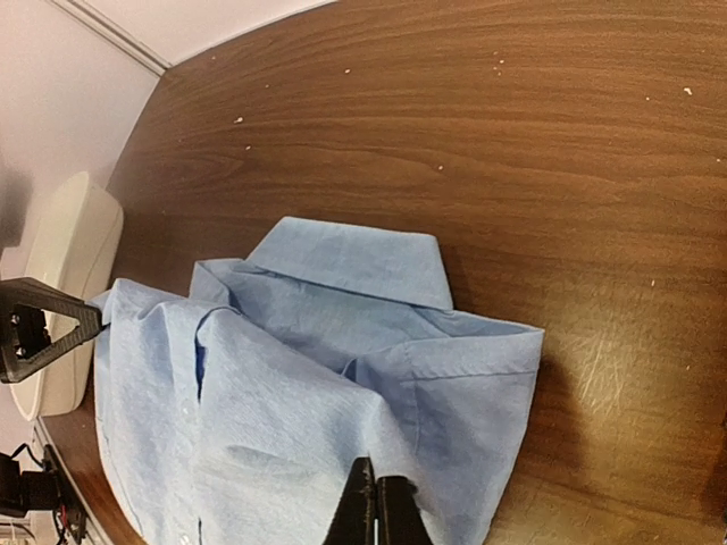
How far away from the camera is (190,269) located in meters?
0.347

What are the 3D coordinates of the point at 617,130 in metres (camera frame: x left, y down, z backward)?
(-0.152, -0.086, -0.191)

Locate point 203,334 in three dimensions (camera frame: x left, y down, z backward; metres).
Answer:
(0.076, 0.030, -0.166)

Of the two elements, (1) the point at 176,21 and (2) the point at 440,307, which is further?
(1) the point at 176,21

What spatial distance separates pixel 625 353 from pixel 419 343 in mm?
110

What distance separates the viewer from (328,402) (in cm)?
11.9

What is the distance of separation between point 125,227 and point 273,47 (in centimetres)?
31.3

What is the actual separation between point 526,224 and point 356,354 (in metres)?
0.124

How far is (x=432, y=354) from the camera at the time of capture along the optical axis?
0.198 metres

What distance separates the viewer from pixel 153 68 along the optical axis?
63.4 cm

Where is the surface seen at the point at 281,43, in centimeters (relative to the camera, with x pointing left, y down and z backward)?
(10.7, -27.5, -40.3)

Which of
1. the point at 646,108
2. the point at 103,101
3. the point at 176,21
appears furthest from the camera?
the point at 103,101

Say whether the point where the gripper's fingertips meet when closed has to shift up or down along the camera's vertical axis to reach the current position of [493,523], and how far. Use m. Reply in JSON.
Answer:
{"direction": "down", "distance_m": 0.079}

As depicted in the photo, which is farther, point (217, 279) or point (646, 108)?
point (217, 279)

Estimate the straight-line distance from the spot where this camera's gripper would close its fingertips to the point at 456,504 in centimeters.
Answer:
10.4

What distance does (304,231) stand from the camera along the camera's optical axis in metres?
0.272

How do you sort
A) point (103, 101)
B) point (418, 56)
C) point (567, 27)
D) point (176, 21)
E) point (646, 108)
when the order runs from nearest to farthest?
point (646, 108) → point (567, 27) → point (418, 56) → point (176, 21) → point (103, 101)

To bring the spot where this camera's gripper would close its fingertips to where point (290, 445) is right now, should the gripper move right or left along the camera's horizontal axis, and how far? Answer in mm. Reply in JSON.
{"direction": "left", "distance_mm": 29}

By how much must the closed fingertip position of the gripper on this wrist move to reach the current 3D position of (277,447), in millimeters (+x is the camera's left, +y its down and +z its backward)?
(34, 8, -31)

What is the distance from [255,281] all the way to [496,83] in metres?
0.229

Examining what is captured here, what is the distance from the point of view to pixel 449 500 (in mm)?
165

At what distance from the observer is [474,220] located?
0.222m

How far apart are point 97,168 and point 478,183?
2.337 feet

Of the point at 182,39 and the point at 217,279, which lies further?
the point at 182,39

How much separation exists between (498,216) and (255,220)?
0.658ft

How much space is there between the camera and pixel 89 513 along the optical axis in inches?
13.79

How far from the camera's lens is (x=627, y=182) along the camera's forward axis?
7.13 inches
